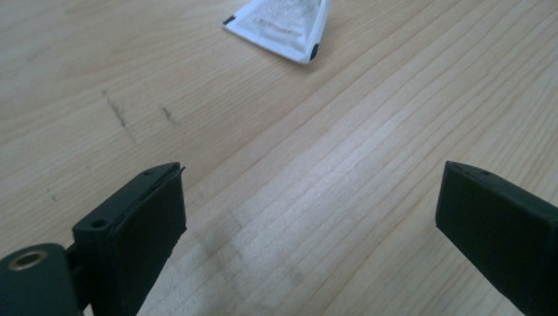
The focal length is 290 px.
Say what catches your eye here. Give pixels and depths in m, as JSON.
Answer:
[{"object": "white sachet", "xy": [282, 25], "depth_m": 0.170}]

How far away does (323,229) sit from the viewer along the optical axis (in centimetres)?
12.4

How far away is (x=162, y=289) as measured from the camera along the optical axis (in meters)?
0.115

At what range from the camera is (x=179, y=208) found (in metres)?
0.088

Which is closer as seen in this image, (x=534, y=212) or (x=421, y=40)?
(x=534, y=212)

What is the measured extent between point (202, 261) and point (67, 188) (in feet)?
0.247

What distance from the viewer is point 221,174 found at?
13.6cm

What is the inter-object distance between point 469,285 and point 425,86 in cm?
10.0

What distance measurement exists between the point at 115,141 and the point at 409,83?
0.522ft

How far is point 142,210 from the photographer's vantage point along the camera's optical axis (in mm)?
68

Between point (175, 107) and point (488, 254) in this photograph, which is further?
point (175, 107)

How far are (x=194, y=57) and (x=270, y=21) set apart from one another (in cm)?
5.1

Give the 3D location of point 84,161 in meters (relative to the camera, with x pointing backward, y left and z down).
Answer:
(-0.140, 0.096, 0.002)

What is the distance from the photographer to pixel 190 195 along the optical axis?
0.132 meters

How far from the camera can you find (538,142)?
139mm

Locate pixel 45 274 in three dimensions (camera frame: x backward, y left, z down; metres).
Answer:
(-0.051, 0.042, 0.021)

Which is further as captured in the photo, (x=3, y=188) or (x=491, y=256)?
(x=3, y=188)

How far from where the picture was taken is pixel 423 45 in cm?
16.9
